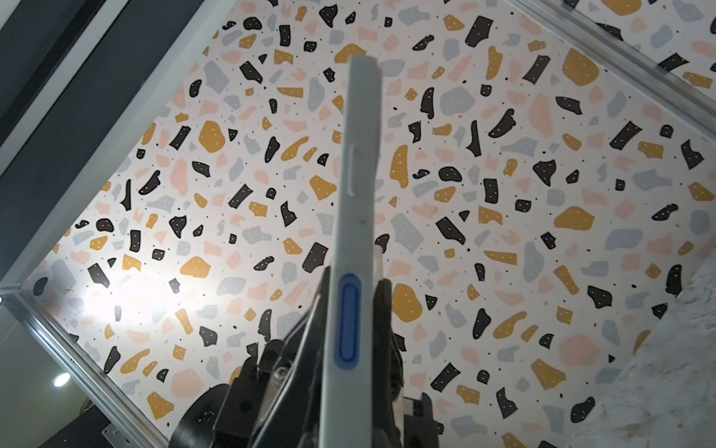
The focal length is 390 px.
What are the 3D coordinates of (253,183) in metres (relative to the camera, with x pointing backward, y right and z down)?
(-0.758, -0.210, -0.074)

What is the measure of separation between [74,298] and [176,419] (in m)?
0.312

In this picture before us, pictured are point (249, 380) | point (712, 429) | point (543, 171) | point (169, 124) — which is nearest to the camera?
point (249, 380)

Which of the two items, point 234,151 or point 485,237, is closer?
point 485,237

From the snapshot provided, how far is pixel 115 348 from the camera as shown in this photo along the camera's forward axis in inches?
28.95

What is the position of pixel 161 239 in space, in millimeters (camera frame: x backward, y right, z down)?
(-762, -399, 30)

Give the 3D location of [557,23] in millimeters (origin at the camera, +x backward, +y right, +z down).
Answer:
(-693, 346, -325)

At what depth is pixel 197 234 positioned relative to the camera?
2.482 ft

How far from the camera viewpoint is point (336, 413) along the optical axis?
0.079 metres

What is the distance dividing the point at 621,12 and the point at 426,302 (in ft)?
1.750

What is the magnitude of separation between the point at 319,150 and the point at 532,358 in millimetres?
517

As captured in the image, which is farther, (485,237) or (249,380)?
(485,237)

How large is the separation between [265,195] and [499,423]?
568 mm

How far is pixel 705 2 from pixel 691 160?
23.8cm

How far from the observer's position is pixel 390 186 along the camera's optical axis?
729mm

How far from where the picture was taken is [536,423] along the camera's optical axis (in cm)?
65.1

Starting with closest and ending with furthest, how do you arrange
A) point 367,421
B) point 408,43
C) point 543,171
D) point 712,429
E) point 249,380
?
point 367,421 → point 249,380 → point 712,429 → point 543,171 → point 408,43

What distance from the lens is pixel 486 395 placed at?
2.188 feet

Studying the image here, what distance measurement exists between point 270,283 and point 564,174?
56.3 centimetres

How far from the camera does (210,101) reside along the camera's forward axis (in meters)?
0.791

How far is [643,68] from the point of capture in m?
0.666

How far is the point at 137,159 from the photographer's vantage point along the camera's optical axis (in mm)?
793
